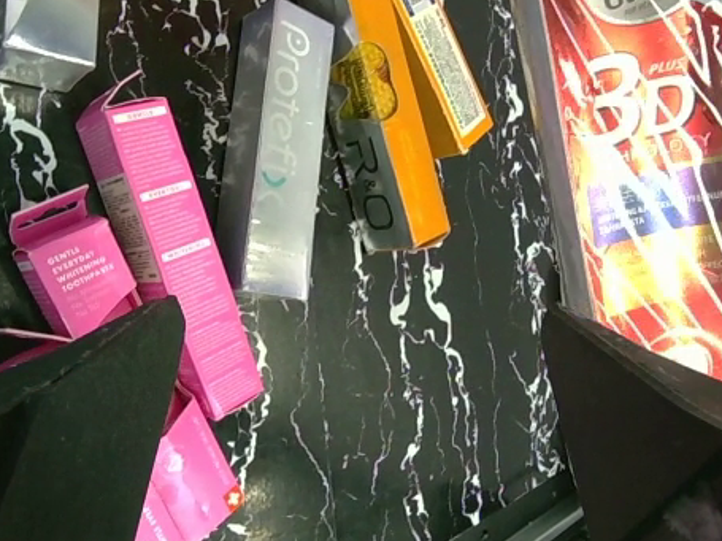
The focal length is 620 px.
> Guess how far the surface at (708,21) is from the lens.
17.5cm.
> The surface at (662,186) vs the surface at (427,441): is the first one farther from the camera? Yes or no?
No.
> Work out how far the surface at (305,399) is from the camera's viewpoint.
39.2cm.
